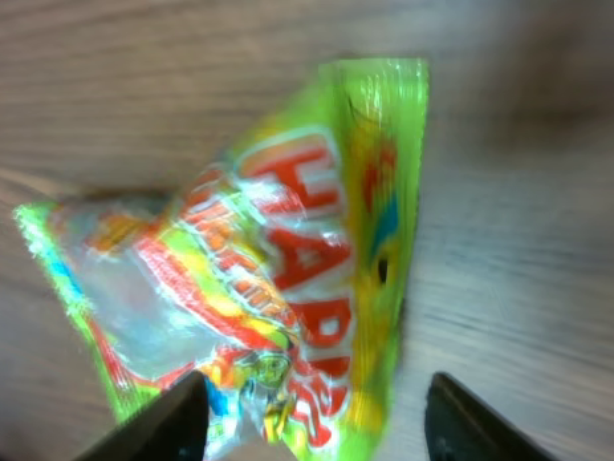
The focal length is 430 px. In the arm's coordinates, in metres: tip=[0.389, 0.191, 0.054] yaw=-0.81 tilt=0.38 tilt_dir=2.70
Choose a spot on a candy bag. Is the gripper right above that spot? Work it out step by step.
Candy bag: pixel (272, 226)
Where the gripper would land: (352, 309)
Gap right in the image ~ -0.022 m
Gap up in the image ~ 0.023 m
Image right, in the arm's axes = (cos(yaw), sin(yaw)) = (cos(-0.81), sin(-0.81)) = (0.689, -0.724)
Image up, in the arm's axes = (-sin(yaw), cos(yaw)) = (0.724, 0.689)
Move = gap right * image right + gap up * image up = -0.022 * (0.689, -0.724) + 0.023 * (0.724, 0.689) = (0.001, 0.032) m
Goal = tip + move = (0.389, 0.191) + (0.001, 0.032) = (0.390, 0.223) m
Distance to move = sqrt(0.001**2 + 0.032**2) = 0.032 m
Lined up (within 0.02 m)? 0.032 >= 0.02, so no
